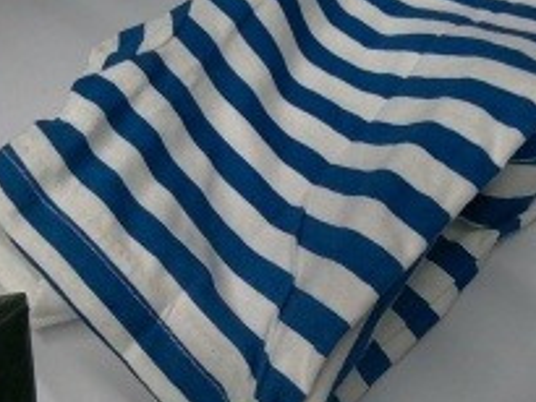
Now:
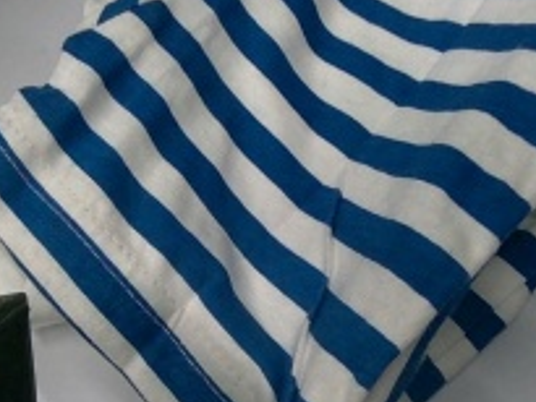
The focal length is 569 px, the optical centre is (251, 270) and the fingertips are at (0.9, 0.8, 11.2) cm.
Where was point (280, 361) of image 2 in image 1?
[254, 345]
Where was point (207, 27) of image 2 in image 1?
[194, 75]
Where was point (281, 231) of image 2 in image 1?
[254, 241]
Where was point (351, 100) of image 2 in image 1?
[313, 136]
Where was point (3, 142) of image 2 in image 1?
[22, 165]
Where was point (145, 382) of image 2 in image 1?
[141, 366]
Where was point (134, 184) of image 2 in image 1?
[132, 201]
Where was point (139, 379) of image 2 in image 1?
[136, 363]
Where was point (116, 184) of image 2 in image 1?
[117, 200]
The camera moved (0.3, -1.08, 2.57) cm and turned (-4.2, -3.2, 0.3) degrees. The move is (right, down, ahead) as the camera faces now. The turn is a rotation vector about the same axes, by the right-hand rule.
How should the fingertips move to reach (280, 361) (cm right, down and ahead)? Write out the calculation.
Match in image 1: (254, 345)
Lens distortion: small
With the camera's turn undone = (254, 345) rotated by (4.2, 3.2, -0.3) degrees = (286, 303)
Shift in y = 303 - 361 = -58 px
Pixels from centre = 303 - 270 = 33 px
Depth = (focal length · move down - pixels from centre · move ahead) / shift = (569 · (-1.08) - 33 · 2.57) / (-58) = (-614.52 - 84.81) / (-58) = -699.33 / (-58) = 12.1 cm
Right of the camera = (x - centre x) · depth / focal length = (280 - 251) · 12.1 / 569 = 0.6 cm
Down from the camera = (y - centre y) · depth / focal length = (361 - 270) · 12.1 / 569 = 1.9 cm
Offset = (right, down, depth) - fingertips = (0.6, 1.9, 12.1) - (0.9, 0.8, 11.2) = (-0.3, 1.1, 0.9) cm
Between the fingers? maybe
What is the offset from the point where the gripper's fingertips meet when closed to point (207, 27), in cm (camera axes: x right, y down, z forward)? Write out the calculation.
Match in image 1: (194, 75)
Lens distortion: small
With the camera's turn undone = (194, 75) rotated by (4.2, 3.2, -0.3) degrees = (224, 28)
Shift in x = 224 - 207 = 17 px
Pixels from centre = 224 - 251 = -27 px
Depth = (focal length · move right - pixels from centre · move ahead) / shift = (569 · 0.3 - (-27) · 2.57) / 17 = (170.7 - (-69.39)) / 17 = 240.09 / 17 = 14.1 cm
Right of the camera = (x - centre x) · depth / focal length = (207 - 251) · 14.1 / 569 = -1.1 cm
Down from the camera = (y - centre y) · depth / focal length = (27 - 270) · 14.1 / 569 = -6.0 cm
Offset = (right, down, depth) - fingertips = (-1.1, -6.0, 14.1) - (0.9, 0.8, 11.2) = (-2.0, -6.8, 2.9) cm
Between the fingers? no
